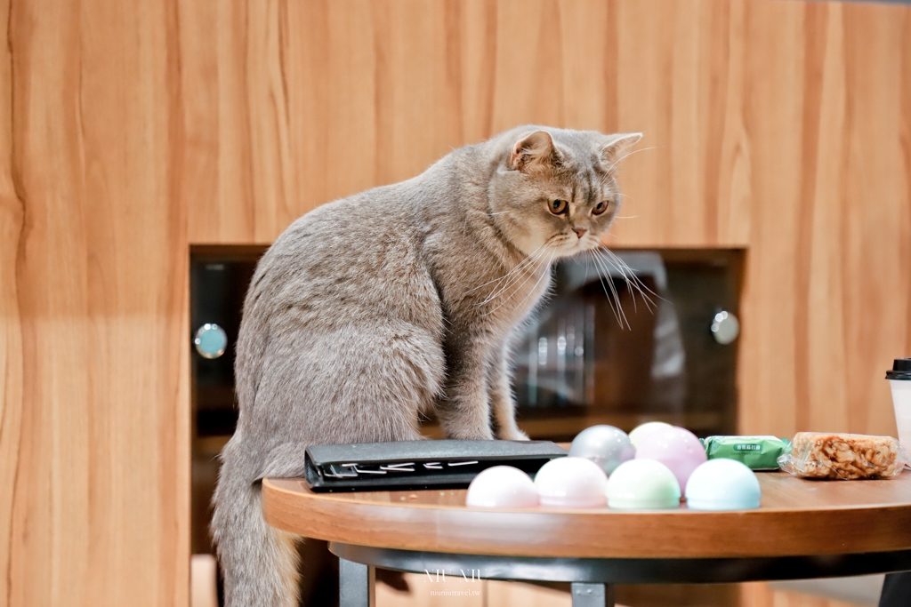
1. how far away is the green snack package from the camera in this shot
115.7 centimeters
